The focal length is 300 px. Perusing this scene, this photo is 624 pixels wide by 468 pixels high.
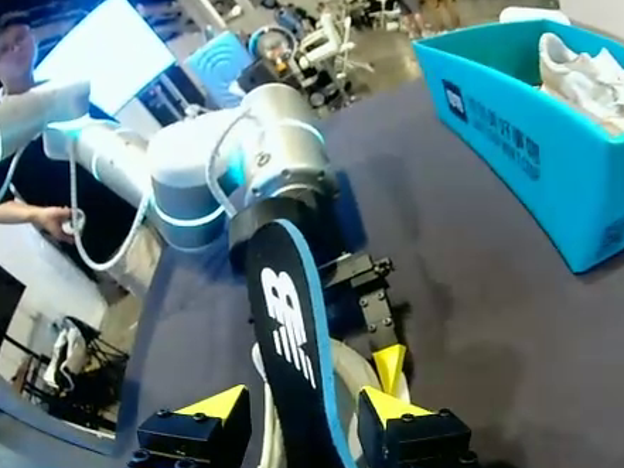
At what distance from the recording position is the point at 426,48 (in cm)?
33.4

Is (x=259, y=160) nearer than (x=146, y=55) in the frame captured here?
Yes

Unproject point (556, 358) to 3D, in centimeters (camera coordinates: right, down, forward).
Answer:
(19.5, 8.7, 16.0)

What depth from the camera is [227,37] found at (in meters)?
2.359

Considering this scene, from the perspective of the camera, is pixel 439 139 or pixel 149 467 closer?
pixel 149 467

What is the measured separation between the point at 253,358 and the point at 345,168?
0.322 metres

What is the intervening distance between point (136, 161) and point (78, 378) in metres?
1.906

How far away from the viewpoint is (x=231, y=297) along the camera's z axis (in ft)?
1.302

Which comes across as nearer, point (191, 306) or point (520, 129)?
point (520, 129)

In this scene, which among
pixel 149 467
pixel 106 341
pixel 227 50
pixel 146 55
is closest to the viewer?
pixel 149 467

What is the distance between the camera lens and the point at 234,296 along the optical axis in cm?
39.6

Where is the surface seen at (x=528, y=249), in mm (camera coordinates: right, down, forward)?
(210, 6, 235)

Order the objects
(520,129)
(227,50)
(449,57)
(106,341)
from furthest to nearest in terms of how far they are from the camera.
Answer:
(227,50) > (106,341) > (449,57) > (520,129)

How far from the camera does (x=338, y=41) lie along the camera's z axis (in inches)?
96.85

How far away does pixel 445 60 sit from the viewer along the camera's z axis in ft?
0.984

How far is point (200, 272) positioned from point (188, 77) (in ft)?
15.348

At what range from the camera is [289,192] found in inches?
10.18

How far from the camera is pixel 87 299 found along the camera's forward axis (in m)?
2.433

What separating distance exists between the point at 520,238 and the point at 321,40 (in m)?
2.979

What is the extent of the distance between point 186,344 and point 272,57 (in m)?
2.940

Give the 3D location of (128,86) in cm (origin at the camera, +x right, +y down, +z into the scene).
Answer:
(-101.2, -88.1, 130.6)

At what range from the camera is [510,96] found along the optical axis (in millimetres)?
205

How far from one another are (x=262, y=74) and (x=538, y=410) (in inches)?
100.05
